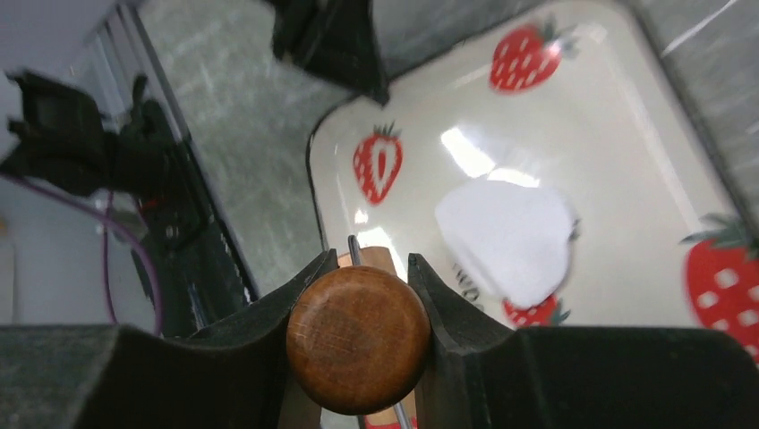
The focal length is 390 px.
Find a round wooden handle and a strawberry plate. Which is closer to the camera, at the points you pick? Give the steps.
Round wooden handle: pixel (359, 322), depth ~ 8.0 cm
Strawberry plate: pixel (541, 107), depth ~ 27.6 cm
Depths: 8.0 < 27.6
Answer: round wooden handle
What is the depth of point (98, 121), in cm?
35.8
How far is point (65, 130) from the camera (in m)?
0.32
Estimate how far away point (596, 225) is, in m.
0.25
